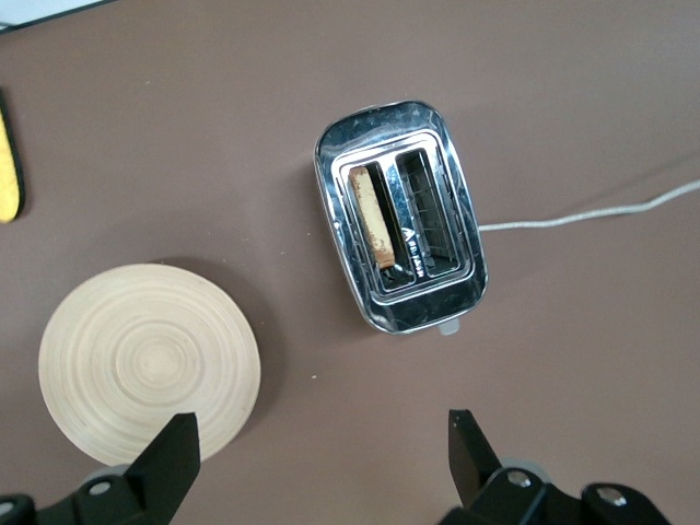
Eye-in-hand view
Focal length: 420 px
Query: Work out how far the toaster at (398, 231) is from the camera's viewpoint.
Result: 47 centimeters.
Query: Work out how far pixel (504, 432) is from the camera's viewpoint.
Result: 68 centimeters.
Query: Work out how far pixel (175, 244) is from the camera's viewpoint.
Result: 61 centimeters.
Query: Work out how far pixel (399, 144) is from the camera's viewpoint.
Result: 45 centimeters.
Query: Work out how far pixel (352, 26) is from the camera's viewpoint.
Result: 61 centimeters.
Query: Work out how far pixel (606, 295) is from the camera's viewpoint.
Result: 67 centimeters.
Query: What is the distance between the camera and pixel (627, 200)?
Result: 66 centimeters.
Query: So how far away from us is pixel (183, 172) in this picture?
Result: 61 centimeters.
